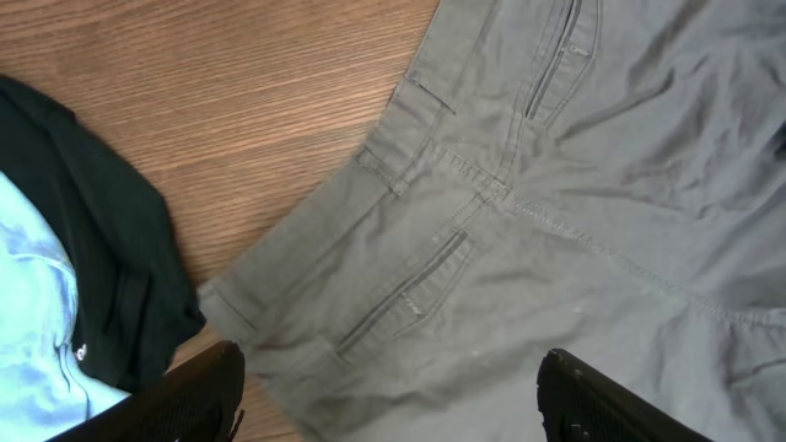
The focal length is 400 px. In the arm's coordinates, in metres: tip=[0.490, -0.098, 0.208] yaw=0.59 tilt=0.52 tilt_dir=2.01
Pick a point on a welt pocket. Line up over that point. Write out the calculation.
Welt pocket: at (408, 305)
Where the gripper would land: (368, 282)
Error right in the image ≈ 0.032 m
Error up in the image ≈ -0.018 m
Image right, in the arm's axes = (cos(yaw), sin(yaw)) = (cos(0.59), sin(0.59)) = (0.831, 0.556)
Image up, in the arm's axes = (-sin(yaw), cos(yaw)) = (-0.556, 0.831)
Move = error right × image right + error up × image up = 0.032 × (0.831, 0.556) + (-0.018) × (-0.556, 0.831) = (0.037, 0.003) m
Target = tip + move = (0.490, -0.098) + (0.037, 0.003) = (0.527, -0.095) m
Distance to move = √(0.037² + 0.003²) = 0.037 m
Lined up already (within 0.02 m)? 0.037 ≥ 0.02, so no
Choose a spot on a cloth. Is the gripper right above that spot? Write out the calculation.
Cloth: at (102, 208)
Where the gripper would land: (368, 282)
Error right in the image ≈ -0.190 m
Error up in the image ≈ 0.053 m
Image right, in the arm's axes = (cos(yaw), sin(yaw)) = (cos(0.59), sin(0.59)) = (0.831, 0.556)
Image up, in the arm's axes = (-sin(yaw), cos(yaw)) = (-0.556, 0.831)
Move = error right × image right + error up × image up = -0.190 × (0.831, 0.556) + 0.053 × (-0.556, 0.831) = (-0.187, -0.062) m
Target = tip + move = (0.490, -0.098) + (-0.187, -0.062) = (0.303, -0.160) m
Distance to move = √((-0.187)² + (-0.062)²) = 0.197 m
Lined up (within 0.02 m)? 0.197 ≥ 0.02, so no
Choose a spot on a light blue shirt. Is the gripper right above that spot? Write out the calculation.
Light blue shirt: at (53, 398)
Where the gripper would land: (368, 282)
Error right in the image ≈ -0.202 m
Error up in the image ≈ -0.073 m
Image right, in the arm's axes = (cos(yaw), sin(yaw)) = (cos(0.59), sin(0.59)) = (0.831, 0.556)
Image up, in the arm's axes = (-sin(yaw), cos(yaw)) = (-0.556, 0.831)
Move = error right × image right + error up × image up = -0.202 × (0.831, 0.556) + (-0.073) × (-0.556, 0.831) = (-0.127, -0.173) m
Target = tip + move = (0.490, -0.098) + (-0.127, -0.173) = (0.363, -0.271) m
Distance to move = √((-0.127)² + (-0.173)²) = 0.215 m
Lined up (within 0.02 m)? 0.215 ≥ 0.02, so no
